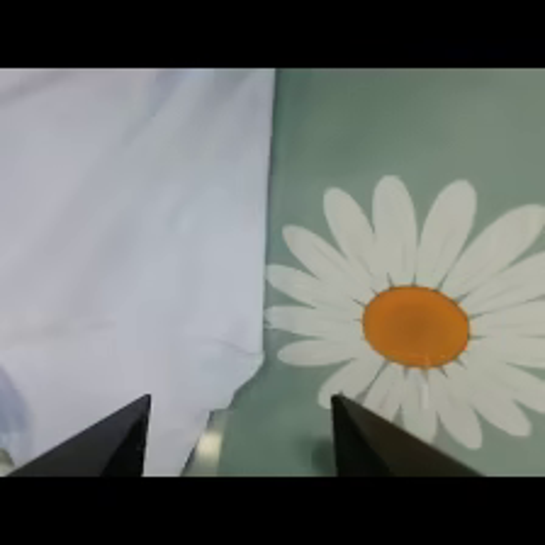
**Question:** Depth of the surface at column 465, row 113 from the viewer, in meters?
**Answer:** About 0.16 meters.

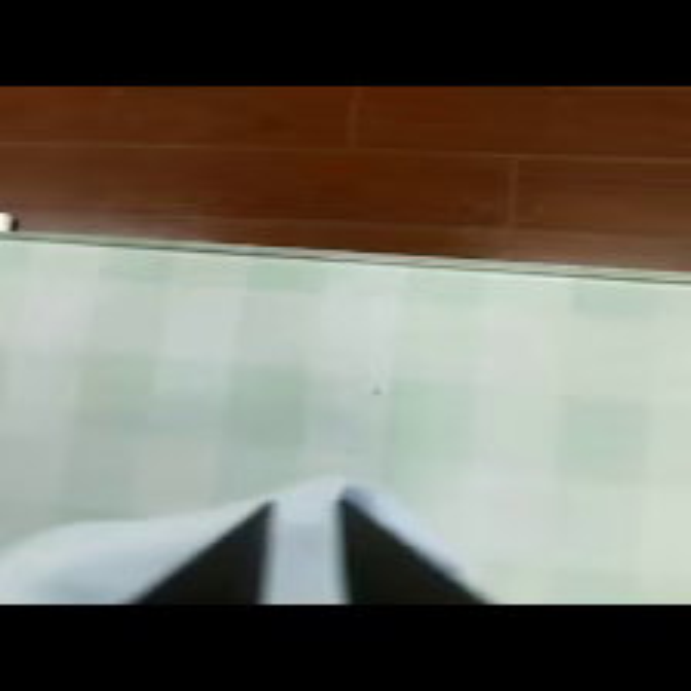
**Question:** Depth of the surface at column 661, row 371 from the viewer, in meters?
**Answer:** About 0.33 meters.

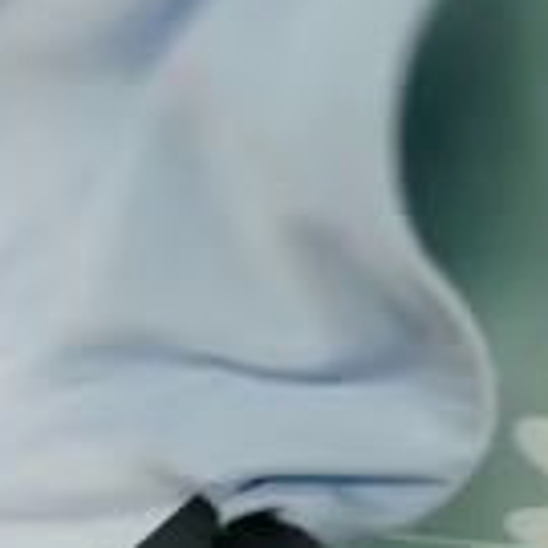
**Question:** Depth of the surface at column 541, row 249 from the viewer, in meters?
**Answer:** About 0.16 meters.

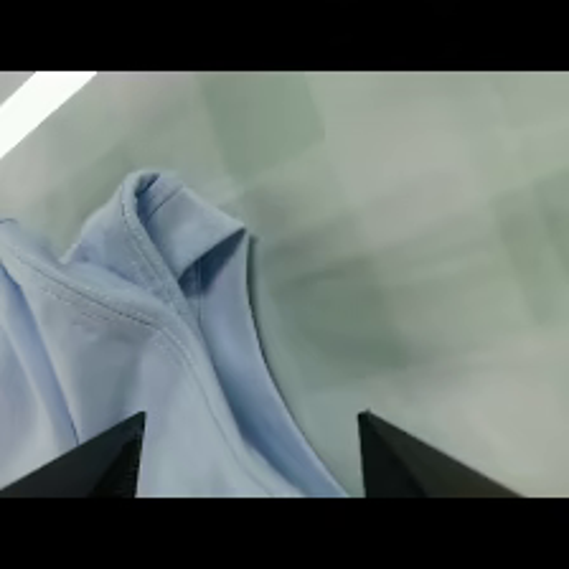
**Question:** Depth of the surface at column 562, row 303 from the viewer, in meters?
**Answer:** About 0.17 meters.

